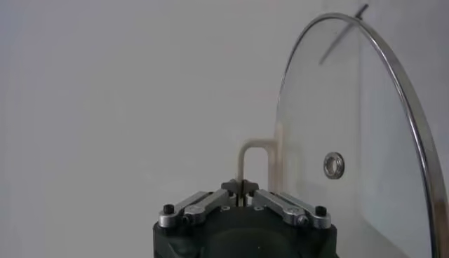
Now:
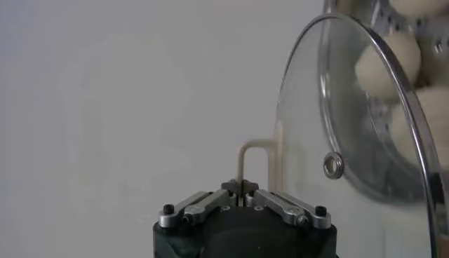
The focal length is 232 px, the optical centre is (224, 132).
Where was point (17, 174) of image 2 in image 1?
[9, 81]
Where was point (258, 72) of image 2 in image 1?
out of view
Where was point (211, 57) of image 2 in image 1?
out of view
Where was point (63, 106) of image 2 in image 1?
[51, 15]
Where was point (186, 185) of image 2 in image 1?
[166, 85]
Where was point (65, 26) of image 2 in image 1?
out of view
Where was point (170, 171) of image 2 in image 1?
[151, 72]
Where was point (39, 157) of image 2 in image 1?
[29, 65]
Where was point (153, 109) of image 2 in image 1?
[134, 13]
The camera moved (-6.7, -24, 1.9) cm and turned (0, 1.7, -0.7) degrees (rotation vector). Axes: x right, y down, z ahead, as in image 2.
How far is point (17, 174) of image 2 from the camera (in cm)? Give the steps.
In image 1: (9, 81)
Lens distortion: small
Without the rotation = (9, 81) rotated by (0, -1.7, 0.7) degrees = (-3, 77)
Shift in y = 77 - 174 = -97 px
Pixels from centre = 77 - 132 = -55 px
Depth = (focal length * move down - pixels from centre * move ahead) / shift = (232 * (-24) - (-55) * 1.9) / (-97) = (-5568 - (-104.5)) / (-97) = -5463.5 / (-97) = 56.3 cm
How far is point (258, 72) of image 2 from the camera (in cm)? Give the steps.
In image 1: out of view, so can't triangulate
Estimated depth ~ 52.8 cm
